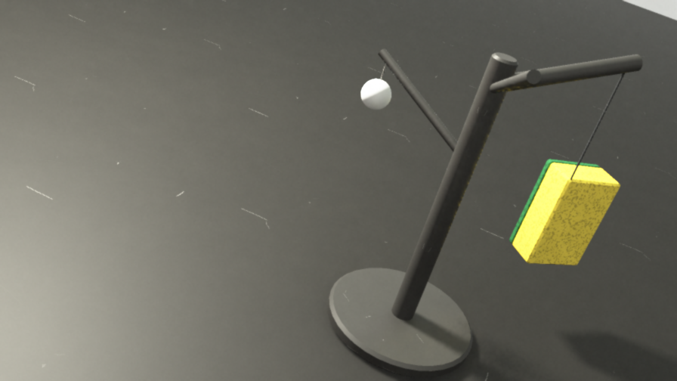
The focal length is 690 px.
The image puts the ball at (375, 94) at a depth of 596 mm.
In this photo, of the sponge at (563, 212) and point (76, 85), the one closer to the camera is the sponge at (563, 212).
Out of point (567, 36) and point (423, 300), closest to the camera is point (423, 300).
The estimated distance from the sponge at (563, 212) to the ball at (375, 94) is 207 mm.
